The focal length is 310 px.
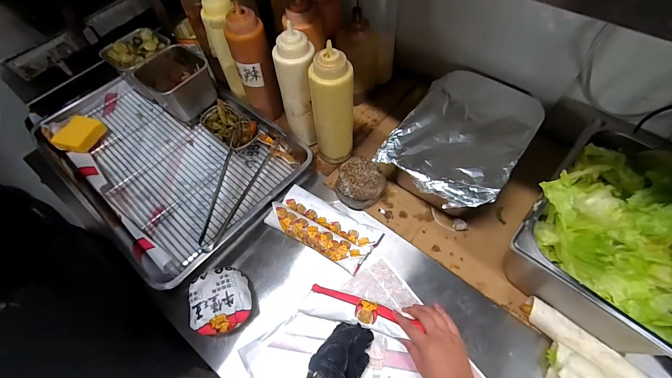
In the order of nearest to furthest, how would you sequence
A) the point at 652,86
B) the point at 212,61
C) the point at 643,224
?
the point at 643,224 < the point at 652,86 < the point at 212,61

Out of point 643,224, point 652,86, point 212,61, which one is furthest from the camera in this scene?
point 212,61

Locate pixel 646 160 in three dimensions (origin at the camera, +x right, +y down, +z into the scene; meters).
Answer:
(0.505, -0.047, 0.500)

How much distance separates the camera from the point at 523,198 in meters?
0.62

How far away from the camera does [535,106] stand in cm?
61.3

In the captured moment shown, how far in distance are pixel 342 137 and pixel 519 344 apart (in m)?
0.47

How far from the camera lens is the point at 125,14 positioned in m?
0.84

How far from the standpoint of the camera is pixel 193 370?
69.8 centimetres

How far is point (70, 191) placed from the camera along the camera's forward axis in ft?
2.08

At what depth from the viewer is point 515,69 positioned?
0.66 m

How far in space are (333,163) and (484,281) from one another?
37.6cm

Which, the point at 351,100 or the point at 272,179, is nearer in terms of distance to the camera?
the point at 351,100

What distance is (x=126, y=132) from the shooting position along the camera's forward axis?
0.75m

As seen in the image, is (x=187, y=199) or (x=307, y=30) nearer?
(x=307, y=30)

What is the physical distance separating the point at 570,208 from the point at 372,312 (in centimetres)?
34.2

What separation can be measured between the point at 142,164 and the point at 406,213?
23.44 inches

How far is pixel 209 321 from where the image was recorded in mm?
485

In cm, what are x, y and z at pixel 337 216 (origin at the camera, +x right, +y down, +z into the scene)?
(0.3, 5.3, 59.4)

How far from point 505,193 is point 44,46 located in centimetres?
112.0

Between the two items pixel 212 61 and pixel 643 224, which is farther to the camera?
pixel 212 61

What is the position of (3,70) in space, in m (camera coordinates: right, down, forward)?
(-0.800, -0.286, 0.740)

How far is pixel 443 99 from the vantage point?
63.1 centimetres

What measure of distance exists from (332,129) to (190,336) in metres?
0.43
